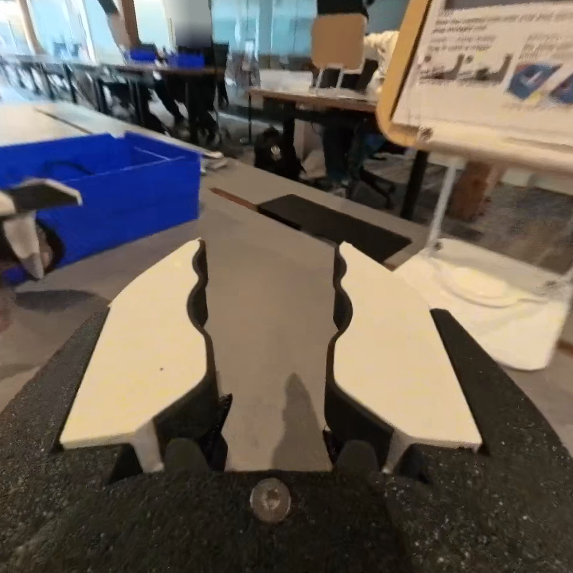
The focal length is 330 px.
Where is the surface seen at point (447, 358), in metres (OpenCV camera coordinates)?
(0.036, 0.016, 0.079)

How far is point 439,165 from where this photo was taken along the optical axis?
3.670 meters

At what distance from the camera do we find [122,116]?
4227 millimetres

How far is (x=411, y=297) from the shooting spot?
0.319 ft

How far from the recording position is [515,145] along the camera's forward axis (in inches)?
12.10

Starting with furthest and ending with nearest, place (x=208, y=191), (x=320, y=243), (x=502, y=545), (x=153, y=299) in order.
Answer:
(x=208, y=191), (x=320, y=243), (x=153, y=299), (x=502, y=545)

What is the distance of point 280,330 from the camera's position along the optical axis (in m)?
0.330

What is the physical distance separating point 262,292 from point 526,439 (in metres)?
0.324

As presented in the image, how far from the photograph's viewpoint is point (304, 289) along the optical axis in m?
0.390

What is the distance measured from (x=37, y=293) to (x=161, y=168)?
209 mm

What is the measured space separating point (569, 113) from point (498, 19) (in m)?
0.111

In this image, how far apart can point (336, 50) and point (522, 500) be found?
2.131 metres

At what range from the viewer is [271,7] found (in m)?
4.274

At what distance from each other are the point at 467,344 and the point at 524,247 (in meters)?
2.509

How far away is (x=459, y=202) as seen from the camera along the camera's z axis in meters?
2.357

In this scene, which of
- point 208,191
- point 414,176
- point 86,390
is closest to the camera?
point 86,390

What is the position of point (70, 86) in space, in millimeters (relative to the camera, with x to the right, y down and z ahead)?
(-3038, -2812, 4389)

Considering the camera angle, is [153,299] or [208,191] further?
[208,191]

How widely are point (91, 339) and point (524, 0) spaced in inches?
16.90

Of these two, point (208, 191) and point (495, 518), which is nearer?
point (495, 518)

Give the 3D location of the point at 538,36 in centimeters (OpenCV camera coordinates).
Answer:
(22.0, -22.0, 29.3)

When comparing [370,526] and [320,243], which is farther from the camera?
[320,243]

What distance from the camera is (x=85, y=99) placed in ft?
15.028
